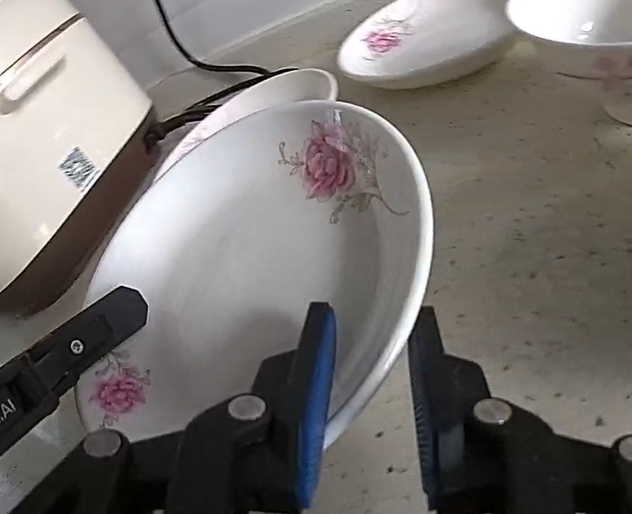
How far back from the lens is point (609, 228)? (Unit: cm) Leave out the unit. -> 14.9
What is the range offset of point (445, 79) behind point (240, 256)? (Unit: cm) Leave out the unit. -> 7.9
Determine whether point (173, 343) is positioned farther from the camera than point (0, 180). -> no
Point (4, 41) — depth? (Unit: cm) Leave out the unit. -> 25.8
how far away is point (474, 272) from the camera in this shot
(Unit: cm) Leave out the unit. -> 17.2
